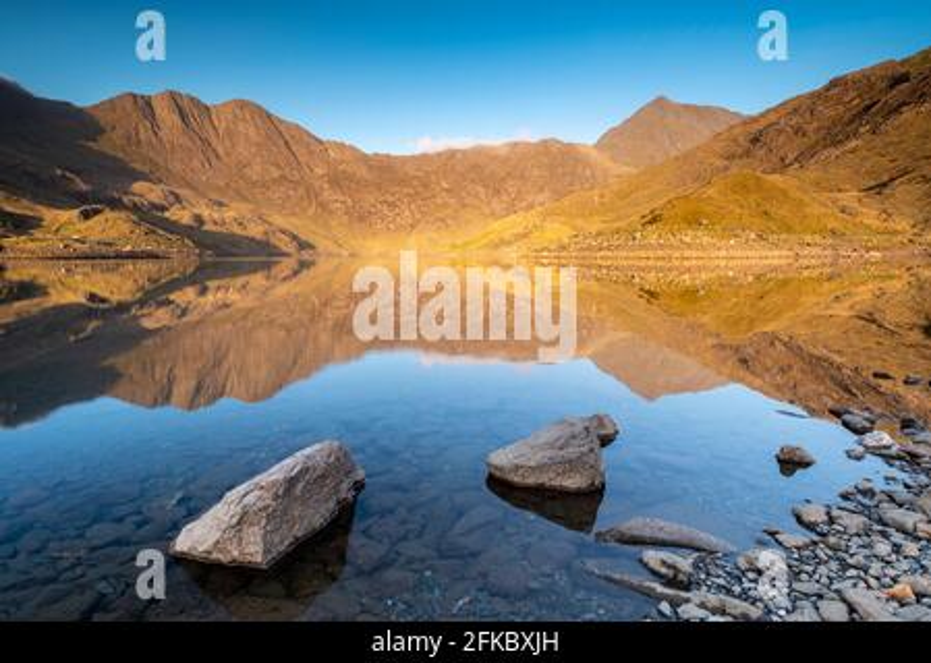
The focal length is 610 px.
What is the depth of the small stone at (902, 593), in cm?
772.5
